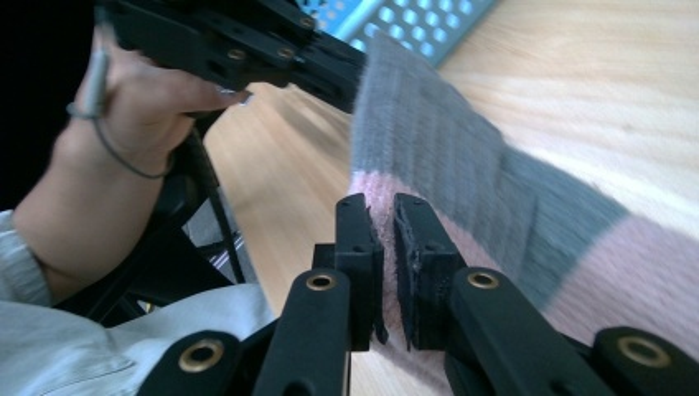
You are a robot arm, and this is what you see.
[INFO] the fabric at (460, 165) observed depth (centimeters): 16
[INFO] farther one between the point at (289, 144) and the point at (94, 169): point at (289, 144)
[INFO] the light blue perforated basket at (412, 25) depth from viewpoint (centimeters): 26
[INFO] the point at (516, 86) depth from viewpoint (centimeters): 24
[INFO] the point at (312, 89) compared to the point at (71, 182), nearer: point at (312, 89)
